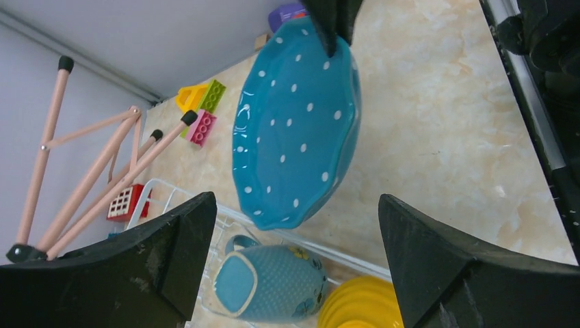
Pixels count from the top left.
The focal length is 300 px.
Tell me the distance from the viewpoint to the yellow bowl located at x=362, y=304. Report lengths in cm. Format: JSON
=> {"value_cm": 25.7}
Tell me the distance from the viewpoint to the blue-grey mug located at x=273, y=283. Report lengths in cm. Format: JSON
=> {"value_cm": 26.0}
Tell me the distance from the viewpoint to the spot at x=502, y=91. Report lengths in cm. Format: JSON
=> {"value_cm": 31.2}
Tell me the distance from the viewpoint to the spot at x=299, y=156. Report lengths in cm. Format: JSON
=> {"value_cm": 25.7}
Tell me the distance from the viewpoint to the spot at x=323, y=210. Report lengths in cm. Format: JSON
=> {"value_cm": 38.1}
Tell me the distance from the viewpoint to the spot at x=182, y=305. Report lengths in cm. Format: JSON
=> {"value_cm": 10.8}
